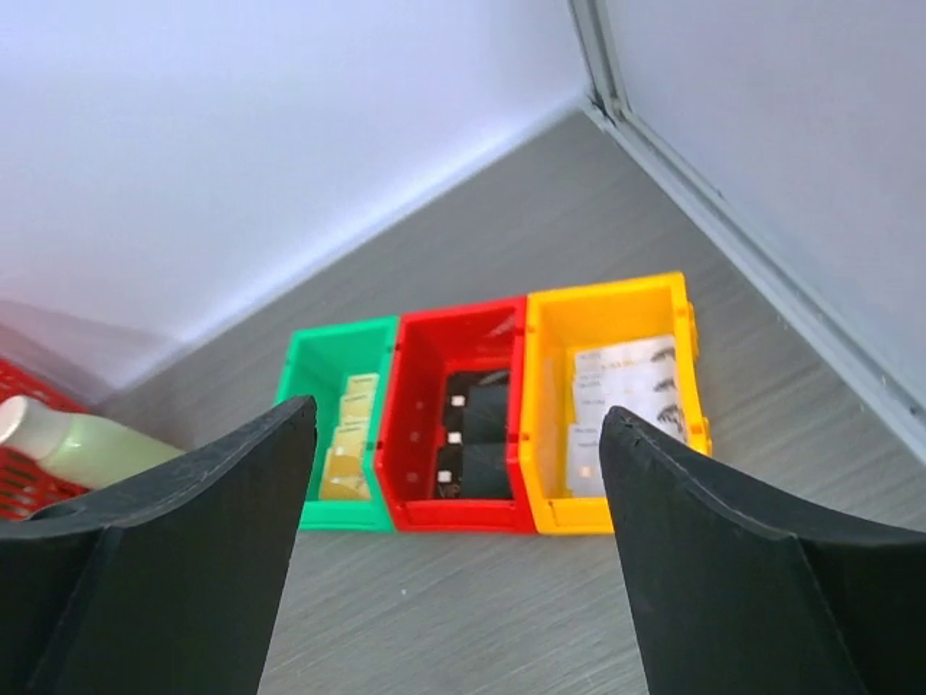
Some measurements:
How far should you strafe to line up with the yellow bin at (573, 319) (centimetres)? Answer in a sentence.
To line the gripper up with the yellow bin at (573, 319), it needs to move 9.0 centimetres right.
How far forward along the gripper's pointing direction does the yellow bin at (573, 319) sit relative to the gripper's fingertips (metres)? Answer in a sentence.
The remaining forward travel before the fingers are even with the yellow bin at (573, 319) is 0.232 metres.
